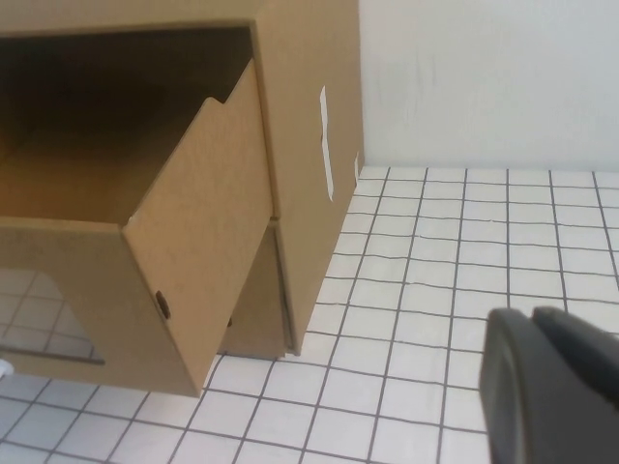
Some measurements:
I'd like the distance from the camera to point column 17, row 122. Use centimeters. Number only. 50.7
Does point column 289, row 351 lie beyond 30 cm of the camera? yes
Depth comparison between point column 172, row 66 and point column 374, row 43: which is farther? point column 374, row 43
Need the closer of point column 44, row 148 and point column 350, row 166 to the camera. point column 44, row 148
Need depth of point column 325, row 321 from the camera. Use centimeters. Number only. 54.1
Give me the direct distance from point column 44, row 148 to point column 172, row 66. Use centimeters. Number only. 13.2
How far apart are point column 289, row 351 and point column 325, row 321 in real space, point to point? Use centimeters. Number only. 5.0
